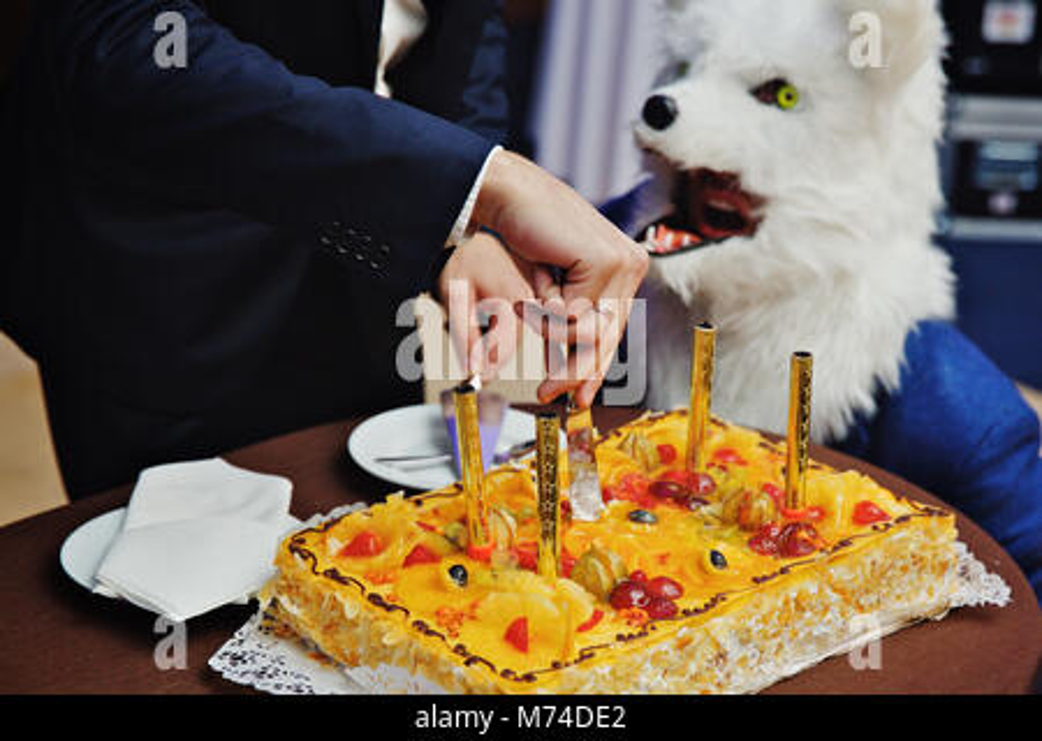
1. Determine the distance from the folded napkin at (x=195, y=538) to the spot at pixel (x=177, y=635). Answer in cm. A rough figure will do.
9
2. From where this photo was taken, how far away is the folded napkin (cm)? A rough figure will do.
112
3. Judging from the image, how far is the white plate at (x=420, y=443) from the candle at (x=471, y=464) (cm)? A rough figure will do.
28
